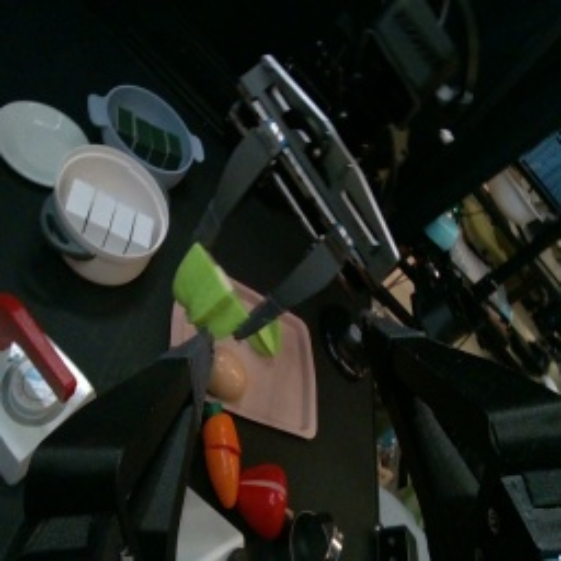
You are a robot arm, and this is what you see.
> camera to the point at (358, 535) distance pls
Measure in centimetres. Leave out the unit.
42.8
> Estimate the distance between the camera and the point at (239, 518). Measure in centimetres. Leave out the unit.
33.9
> Compute the depth of the point at (95, 358) in camera coordinates. Measure in centimetres. Leave out the unit.
32.6
